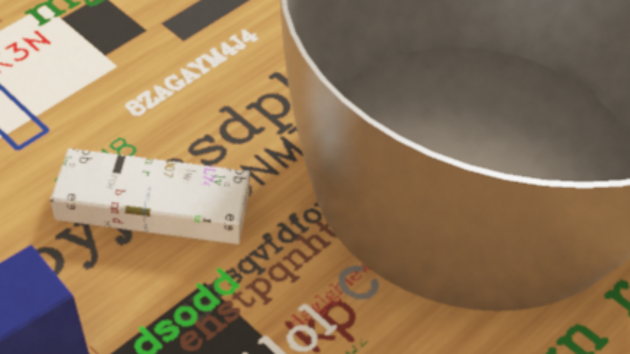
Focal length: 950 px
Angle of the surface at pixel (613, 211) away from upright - 5 degrees
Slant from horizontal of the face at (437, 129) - 0 degrees
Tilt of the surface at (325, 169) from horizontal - 80 degrees
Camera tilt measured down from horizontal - 51 degrees
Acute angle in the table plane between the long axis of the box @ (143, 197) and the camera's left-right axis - 6 degrees
